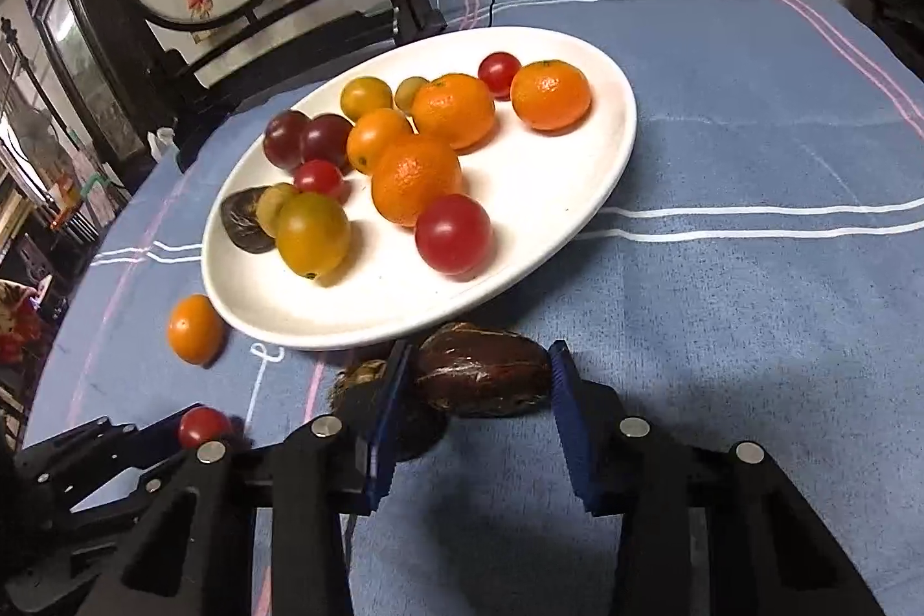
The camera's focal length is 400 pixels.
- What's your best estimate of how long the dark brown date at (480,372) is? Use m. Reply in plain English.
- The estimated length of the dark brown date at (480,372) is 0.039 metres.
- How far back from the lens is the dark brown date at (480,372)? Use m. Reply in plain English.
- In this image, the depth of the dark brown date at (480,372) is roughly 0.106 metres.
